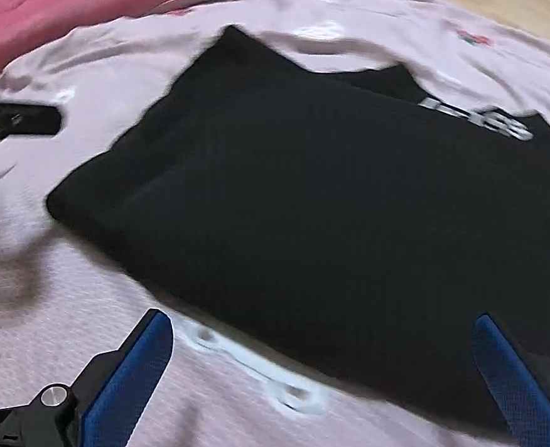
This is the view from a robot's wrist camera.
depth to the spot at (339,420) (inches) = 5.3
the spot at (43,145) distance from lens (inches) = 11.0
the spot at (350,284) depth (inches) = 6.8
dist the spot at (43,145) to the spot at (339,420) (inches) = 11.8
